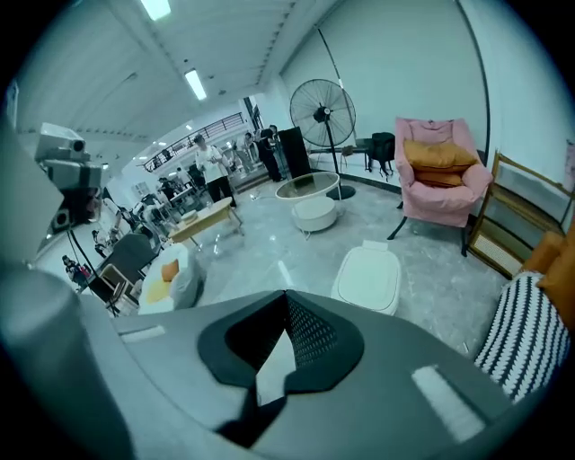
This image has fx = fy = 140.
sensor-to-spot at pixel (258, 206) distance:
248.4 cm
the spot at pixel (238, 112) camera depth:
546.5 cm
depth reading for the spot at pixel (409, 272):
67.9 cm
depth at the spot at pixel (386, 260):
43.0 cm
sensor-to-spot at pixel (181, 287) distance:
90.2 cm
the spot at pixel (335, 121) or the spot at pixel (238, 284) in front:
the spot at pixel (238, 284)
